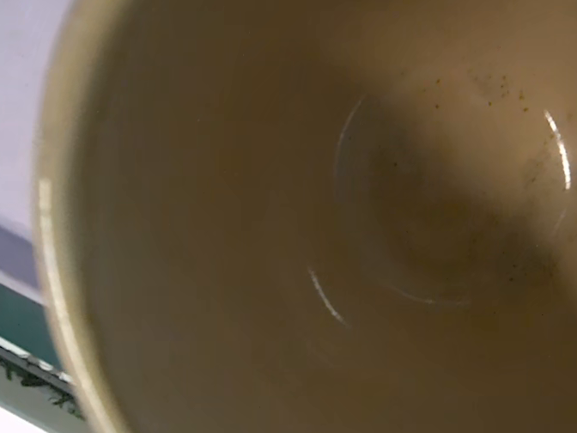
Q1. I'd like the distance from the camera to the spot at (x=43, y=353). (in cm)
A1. 17.5

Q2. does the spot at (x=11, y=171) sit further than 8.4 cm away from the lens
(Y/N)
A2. Y

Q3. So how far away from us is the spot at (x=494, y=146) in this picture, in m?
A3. 0.114

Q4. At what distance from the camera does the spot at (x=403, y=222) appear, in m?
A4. 0.119

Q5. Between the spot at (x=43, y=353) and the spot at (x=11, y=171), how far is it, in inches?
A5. 1.9

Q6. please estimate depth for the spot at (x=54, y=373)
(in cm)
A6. 17.7

